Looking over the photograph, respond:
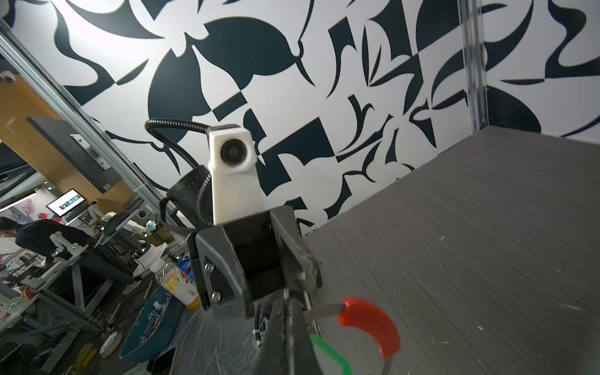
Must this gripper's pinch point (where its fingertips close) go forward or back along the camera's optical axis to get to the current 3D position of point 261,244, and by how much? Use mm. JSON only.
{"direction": "forward", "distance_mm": 94}

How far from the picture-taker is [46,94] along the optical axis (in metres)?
0.505

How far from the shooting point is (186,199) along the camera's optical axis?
23.4cm

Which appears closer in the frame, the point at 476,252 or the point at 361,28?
the point at 476,252

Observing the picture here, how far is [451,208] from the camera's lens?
0.516 metres

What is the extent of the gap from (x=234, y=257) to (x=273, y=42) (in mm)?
573

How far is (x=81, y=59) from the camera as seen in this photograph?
1.657 ft

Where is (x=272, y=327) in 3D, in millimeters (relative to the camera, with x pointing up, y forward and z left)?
(-46, 74, 5)

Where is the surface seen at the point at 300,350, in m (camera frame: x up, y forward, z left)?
(-0.047, 0.065, -0.004)

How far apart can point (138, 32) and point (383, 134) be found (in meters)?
0.724

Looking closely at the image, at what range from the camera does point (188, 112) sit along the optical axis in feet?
1.900

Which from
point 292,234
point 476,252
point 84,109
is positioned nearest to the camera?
point 292,234

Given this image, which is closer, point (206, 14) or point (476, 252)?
point (476, 252)

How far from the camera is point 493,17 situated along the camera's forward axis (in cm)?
54.6

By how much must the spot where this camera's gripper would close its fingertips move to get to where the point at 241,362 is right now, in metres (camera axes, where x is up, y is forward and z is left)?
(-0.327, 0.396, 0.103)

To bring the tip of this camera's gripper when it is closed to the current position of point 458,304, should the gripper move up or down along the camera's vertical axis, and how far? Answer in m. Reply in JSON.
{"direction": "down", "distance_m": 0.139}

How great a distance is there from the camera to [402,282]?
0.445m

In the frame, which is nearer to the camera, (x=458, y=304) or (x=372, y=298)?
(x=458, y=304)

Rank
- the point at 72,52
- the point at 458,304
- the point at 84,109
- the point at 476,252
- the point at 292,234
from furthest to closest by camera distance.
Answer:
the point at 84,109 → the point at 72,52 → the point at 476,252 → the point at 458,304 → the point at 292,234

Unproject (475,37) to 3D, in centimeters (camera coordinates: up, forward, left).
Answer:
(40.4, 59.3, -53.5)

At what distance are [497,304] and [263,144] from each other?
603mm

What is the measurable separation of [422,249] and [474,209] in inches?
5.94

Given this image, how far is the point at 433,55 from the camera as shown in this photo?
62.0cm

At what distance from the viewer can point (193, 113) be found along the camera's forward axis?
58.2 cm

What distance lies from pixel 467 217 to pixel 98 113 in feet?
3.104

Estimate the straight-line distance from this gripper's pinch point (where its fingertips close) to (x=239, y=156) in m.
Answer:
0.120

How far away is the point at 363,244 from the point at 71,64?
0.844m
